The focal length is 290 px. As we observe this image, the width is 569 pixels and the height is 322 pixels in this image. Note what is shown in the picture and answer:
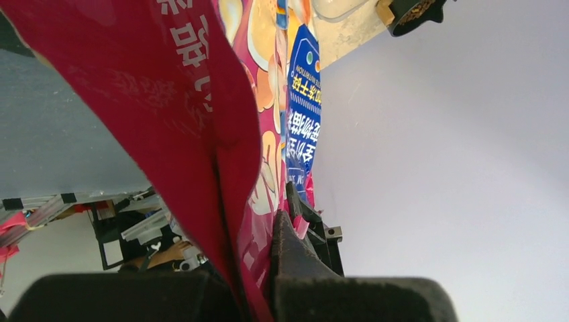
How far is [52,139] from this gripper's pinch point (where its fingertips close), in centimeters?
51.0

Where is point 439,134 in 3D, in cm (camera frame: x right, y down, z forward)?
(37.1, -7.1, 70.5)

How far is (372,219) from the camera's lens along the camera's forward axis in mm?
753

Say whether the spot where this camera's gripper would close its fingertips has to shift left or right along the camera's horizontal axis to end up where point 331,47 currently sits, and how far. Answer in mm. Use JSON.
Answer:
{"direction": "right", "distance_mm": 106}

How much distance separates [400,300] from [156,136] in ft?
0.230

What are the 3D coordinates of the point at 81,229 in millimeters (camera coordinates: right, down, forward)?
(-1665, 531, 2288)

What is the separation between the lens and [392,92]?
73.6 centimetres

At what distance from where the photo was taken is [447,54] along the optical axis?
69.9cm

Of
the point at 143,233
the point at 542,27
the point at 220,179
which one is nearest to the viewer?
the point at 220,179

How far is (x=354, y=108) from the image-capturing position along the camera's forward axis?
30.11 inches

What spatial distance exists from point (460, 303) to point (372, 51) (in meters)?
0.666

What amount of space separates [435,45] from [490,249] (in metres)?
0.507

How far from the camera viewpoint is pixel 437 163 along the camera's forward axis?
0.707 meters

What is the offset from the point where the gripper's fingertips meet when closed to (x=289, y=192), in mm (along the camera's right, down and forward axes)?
(8, -3, 59)

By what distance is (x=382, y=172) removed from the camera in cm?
74.5

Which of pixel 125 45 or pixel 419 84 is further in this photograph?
pixel 419 84

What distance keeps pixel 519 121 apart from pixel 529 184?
146mm

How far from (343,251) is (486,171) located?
0.401 meters

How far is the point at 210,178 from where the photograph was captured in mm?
81

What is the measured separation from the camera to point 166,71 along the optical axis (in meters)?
0.089

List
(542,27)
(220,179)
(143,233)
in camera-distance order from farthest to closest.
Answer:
(143,233) → (542,27) → (220,179)

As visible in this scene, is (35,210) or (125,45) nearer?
(125,45)

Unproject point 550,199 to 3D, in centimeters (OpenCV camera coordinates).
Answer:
(58.8, 8.1, 64.1)

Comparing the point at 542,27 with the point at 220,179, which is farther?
the point at 542,27

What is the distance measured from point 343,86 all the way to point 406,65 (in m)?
0.164

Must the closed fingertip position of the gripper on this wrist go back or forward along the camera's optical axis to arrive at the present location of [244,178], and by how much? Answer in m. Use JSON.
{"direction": "back", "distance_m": 0.068}

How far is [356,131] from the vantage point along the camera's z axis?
764 millimetres
